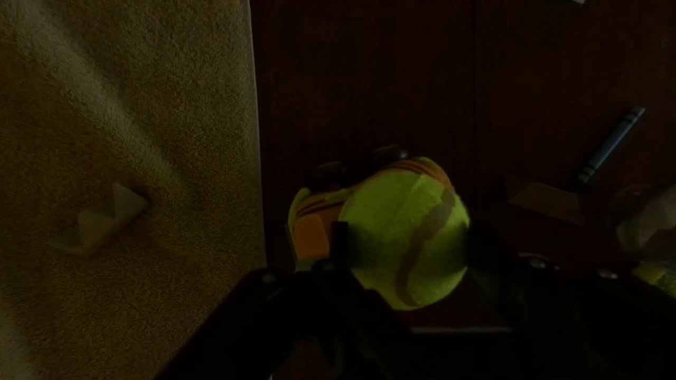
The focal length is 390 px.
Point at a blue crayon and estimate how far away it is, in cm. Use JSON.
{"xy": [632, 117], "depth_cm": 30.2}
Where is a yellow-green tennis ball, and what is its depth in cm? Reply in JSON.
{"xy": [404, 214], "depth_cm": 16.2}
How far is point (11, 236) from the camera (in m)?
0.271
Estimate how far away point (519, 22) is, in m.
0.293
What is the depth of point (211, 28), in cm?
27.1
